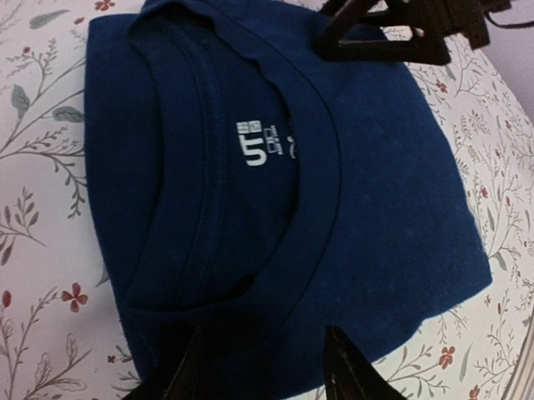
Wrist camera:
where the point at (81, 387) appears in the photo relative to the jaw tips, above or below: Below.
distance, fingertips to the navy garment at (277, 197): 5.9 cm.
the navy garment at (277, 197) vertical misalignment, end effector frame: Up 3.3 cm.
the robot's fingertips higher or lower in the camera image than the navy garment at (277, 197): Lower.
